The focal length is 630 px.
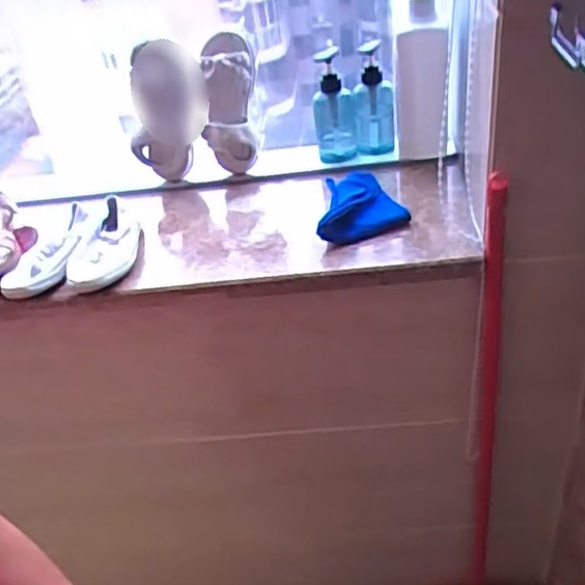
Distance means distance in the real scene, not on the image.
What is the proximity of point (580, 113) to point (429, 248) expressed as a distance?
232mm

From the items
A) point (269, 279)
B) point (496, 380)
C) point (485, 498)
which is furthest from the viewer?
point (485, 498)

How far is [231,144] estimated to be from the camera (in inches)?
35.36

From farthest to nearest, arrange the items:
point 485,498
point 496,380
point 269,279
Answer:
point 485,498
point 496,380
point 269,279

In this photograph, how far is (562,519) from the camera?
39.05 inches

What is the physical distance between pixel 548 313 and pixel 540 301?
21 millimetres

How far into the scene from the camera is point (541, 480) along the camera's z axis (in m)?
0.98

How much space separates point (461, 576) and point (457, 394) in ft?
1.62

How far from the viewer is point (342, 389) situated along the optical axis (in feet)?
3.06

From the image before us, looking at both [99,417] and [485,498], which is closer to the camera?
[99,417]

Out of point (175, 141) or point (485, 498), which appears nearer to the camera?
point (175, 141)

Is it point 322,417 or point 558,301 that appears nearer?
point 558,301

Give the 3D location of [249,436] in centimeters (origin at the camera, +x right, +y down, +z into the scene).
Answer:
(-6.8, 22.8, 98.9)

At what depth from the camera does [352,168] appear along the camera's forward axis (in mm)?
944

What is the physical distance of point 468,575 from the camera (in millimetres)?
1186

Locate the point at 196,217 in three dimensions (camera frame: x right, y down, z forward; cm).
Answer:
(-13.1, -10.3, 87.9)

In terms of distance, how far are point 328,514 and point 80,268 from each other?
0.62 meters

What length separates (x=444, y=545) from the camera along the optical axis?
1.14m

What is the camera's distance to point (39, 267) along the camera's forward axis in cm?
79.6

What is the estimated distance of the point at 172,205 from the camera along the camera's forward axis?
0.95m

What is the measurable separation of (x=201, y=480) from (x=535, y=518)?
0.57m

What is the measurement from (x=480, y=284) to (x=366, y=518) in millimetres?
546

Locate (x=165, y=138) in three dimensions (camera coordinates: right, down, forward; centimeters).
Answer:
(-17.2, -20.9, 87.6)
